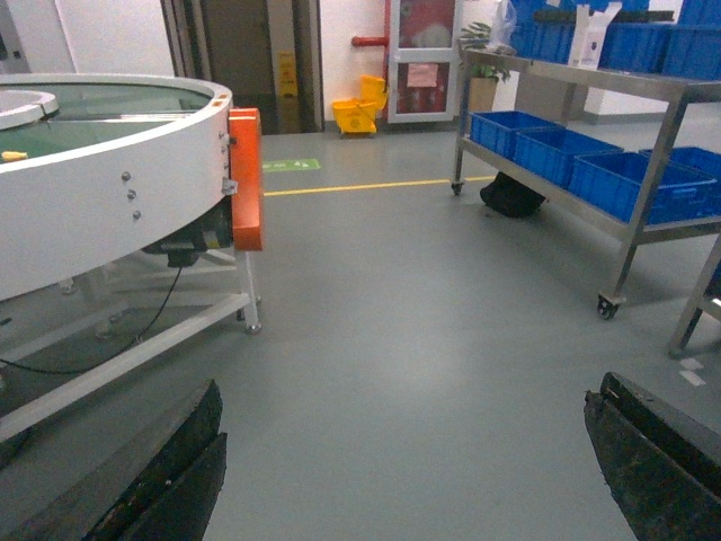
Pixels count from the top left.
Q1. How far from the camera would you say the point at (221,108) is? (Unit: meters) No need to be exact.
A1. Around 1.31 meters.

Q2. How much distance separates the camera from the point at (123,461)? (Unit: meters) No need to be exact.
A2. Looks like 0.07 meters.

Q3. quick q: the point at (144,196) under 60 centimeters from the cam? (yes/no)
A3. no

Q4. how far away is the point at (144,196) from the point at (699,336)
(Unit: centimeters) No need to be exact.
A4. Straight line: 201 centimeters.

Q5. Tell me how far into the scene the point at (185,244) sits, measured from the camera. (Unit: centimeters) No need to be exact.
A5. 139 centimeters, roughly.

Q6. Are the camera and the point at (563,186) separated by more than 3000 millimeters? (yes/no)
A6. no

